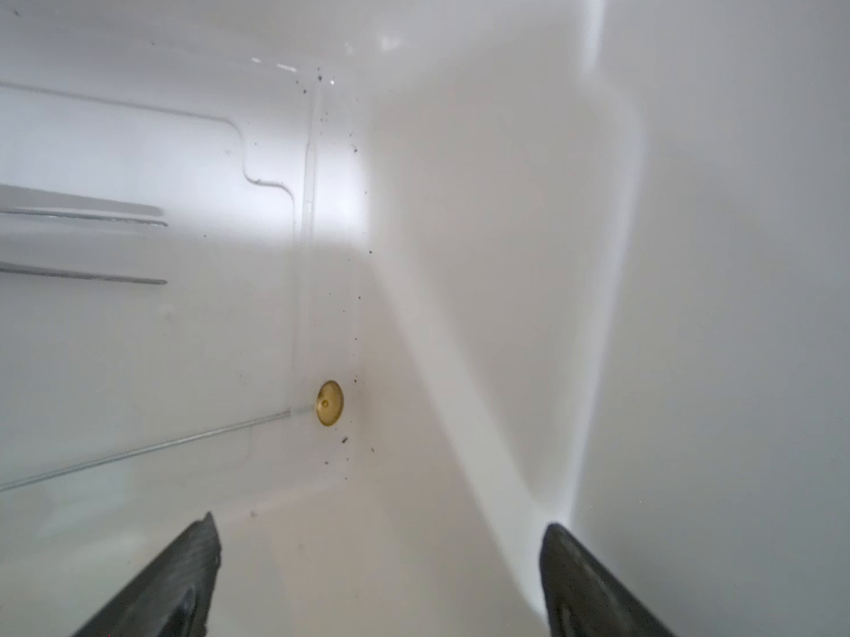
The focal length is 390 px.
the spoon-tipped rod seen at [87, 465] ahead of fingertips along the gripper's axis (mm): 51
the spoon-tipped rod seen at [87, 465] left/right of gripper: left
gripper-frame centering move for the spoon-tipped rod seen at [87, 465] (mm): left by 111, then down by 25
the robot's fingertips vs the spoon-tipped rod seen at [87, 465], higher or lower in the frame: lower
